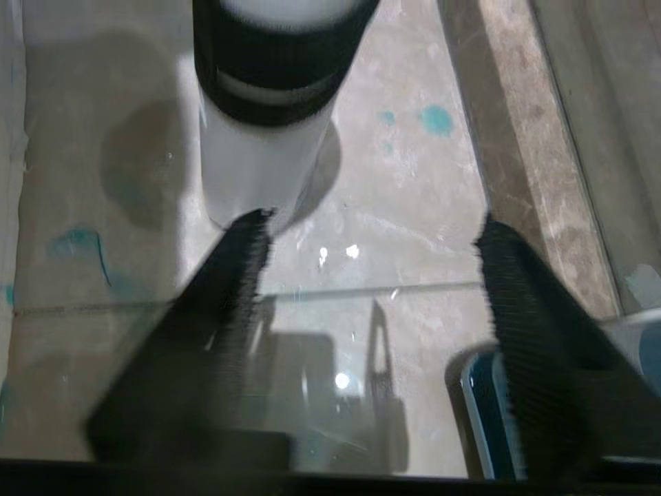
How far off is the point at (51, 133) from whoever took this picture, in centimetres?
28
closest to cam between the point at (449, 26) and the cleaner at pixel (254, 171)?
cleaner at pixel (254, 171)
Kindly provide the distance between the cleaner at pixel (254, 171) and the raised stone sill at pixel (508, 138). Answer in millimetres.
210
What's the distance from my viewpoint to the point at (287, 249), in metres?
0.29
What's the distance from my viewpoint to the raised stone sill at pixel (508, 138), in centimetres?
32
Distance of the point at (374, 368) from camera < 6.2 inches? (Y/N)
N
